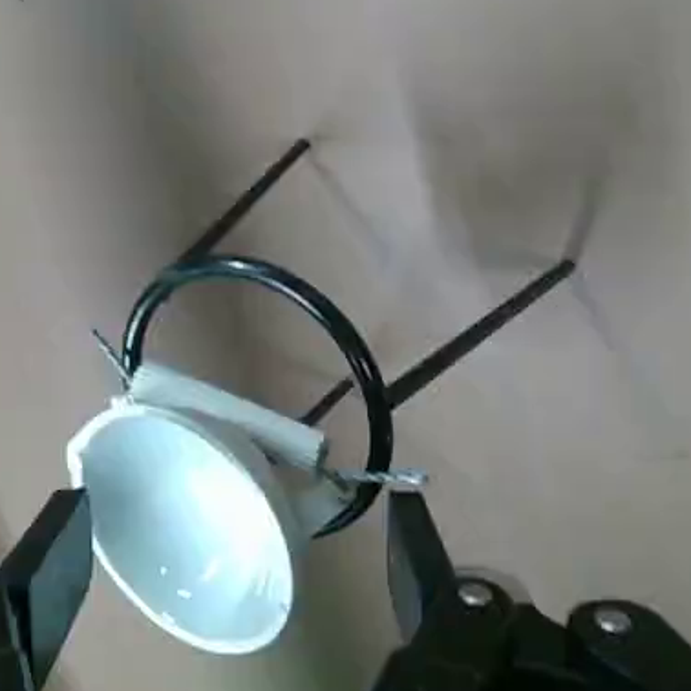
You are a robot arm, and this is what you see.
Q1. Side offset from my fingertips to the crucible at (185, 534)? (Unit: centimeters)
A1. 1.6 centimeters left

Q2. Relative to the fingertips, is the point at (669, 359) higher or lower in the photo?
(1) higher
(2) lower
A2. 1

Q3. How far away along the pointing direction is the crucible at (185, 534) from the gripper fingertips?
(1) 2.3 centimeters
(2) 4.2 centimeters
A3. 1

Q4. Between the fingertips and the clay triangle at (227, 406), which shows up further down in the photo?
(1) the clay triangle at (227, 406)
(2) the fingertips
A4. 2

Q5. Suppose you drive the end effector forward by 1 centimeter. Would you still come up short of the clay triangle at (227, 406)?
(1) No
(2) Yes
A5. 2

